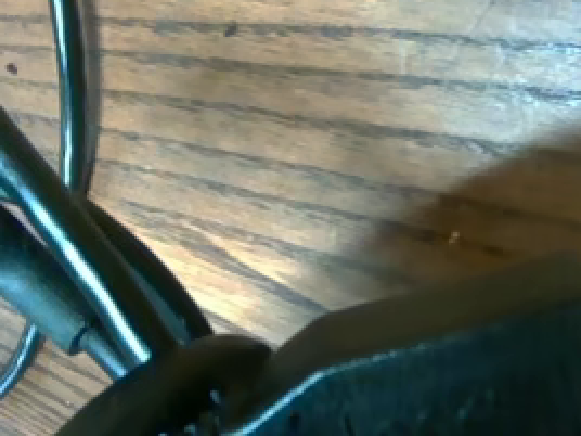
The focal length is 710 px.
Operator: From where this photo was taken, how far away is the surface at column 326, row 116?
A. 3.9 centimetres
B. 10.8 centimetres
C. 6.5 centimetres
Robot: B
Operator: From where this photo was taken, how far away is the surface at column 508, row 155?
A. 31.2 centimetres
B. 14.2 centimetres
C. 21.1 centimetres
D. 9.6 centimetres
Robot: D
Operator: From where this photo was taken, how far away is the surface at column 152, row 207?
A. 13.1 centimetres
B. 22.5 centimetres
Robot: A
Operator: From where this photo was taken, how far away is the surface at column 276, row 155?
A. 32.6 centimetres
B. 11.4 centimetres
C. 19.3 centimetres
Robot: B
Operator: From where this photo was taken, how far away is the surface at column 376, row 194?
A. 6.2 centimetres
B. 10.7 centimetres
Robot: B
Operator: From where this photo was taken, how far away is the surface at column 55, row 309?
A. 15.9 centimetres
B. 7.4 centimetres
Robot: B
